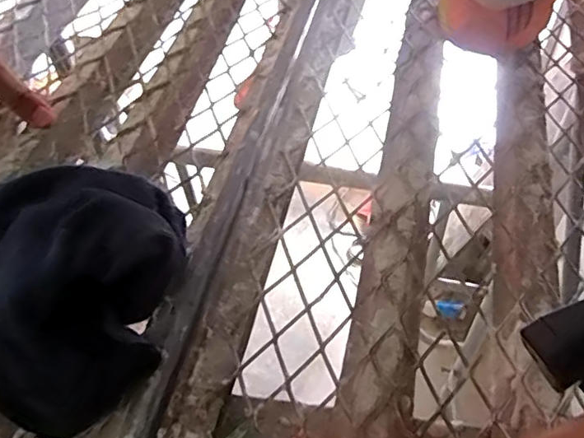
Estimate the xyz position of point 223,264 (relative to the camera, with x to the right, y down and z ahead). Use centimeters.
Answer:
(-4.5, 3.0, 37.2)

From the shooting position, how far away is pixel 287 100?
1.519 ft

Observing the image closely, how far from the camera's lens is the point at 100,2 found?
1.894 ft

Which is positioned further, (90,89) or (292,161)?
(90,89)

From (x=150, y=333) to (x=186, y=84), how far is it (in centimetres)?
24.5

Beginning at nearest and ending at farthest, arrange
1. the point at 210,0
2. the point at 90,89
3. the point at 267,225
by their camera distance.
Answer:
the point at 267,225, the point at 90,89, the point at 210,0

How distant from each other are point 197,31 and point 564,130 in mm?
357

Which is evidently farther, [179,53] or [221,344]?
[179,53]

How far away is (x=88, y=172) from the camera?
13.90 inches

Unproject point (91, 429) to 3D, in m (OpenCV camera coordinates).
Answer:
(-0.108, 0.115, 0.316)

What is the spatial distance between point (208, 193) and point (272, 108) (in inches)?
3.84

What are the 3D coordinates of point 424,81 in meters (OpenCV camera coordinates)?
(0.119, -0.124, 0.471)

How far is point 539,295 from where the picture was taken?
0.356 m

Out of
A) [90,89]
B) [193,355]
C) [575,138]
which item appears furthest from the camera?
[90,89]

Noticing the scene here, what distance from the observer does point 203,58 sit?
51.8 centimetres

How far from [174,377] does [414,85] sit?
1.029 feet

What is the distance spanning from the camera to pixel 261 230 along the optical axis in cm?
39.3

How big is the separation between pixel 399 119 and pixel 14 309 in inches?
12.35

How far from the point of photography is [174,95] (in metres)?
0.484

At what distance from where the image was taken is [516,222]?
400mm

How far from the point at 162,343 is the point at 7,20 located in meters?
0.408

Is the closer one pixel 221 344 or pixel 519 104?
pixel 221 344

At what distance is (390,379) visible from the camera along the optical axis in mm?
322
